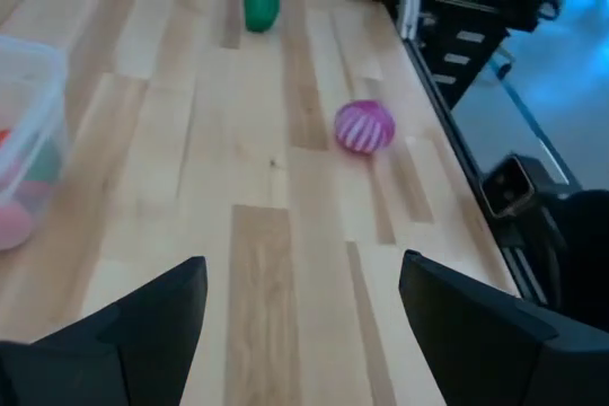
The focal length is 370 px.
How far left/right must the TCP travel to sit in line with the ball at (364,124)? From here, 7.6 cm right.
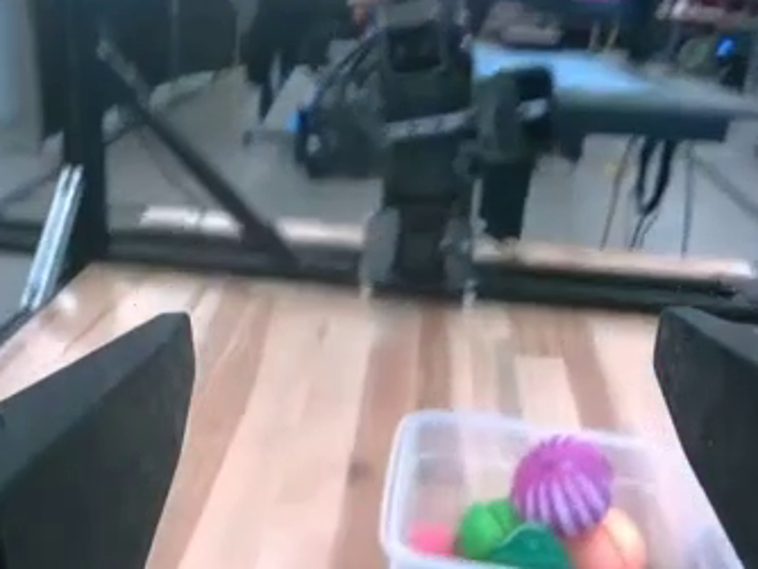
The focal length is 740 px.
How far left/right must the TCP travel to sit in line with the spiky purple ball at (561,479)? From here, 9.7 cm right.
